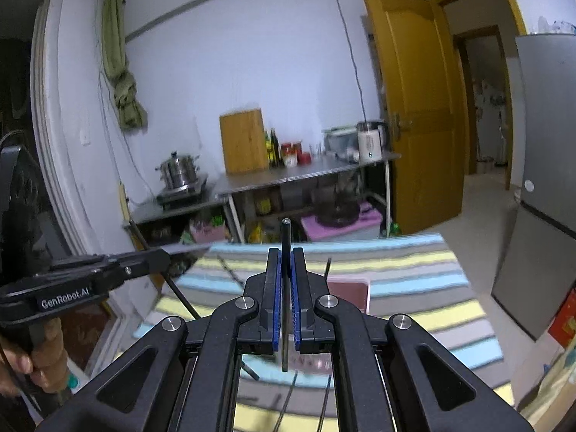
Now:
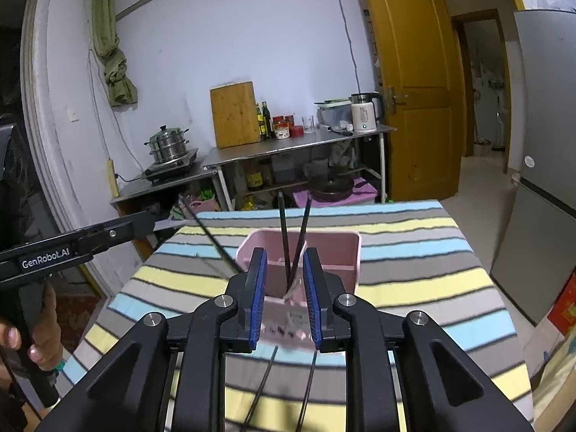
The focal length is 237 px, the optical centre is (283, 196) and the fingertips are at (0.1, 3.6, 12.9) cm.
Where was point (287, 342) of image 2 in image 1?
[306, 369]
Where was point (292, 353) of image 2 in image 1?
[310, 378]
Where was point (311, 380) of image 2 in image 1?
[326, 401]
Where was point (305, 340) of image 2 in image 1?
[322, 368]
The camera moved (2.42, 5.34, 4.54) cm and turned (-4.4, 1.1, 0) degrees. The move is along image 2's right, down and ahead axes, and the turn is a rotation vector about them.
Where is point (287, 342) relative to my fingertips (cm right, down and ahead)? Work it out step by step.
Same point in image 1: (306, 369)
Lens distortion: too large to triangulate
Estimated depth ≈ 28.0 cm
Right of the camera ≈ 0.7 cm
Down from the camera ≈ 20.1 cm
Offset = (right, down, depth) - fingertips = (0.7, 20.1, 28.0) - (0.1, 3.6, 12.9) = (0.6, 16.5, 15.1) cm
Is that point where the fingertips would close? no
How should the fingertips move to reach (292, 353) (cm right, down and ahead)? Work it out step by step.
Same point in image 1: (310, 378)
Lens distortion: too large to triangulate
Estimated depth ≈ 27.1 cm
Right of the camera ≈ 1.2 cm
Down from the camera ≈ 21.6 cm
Offset = (right, down, depth) - fingertips = (1.2, 21.6, 27.1) - (0.1, 3.6, 12.9) = (1.1, 18.0, 14.2) cm
Is that point where the fingertips would close? no
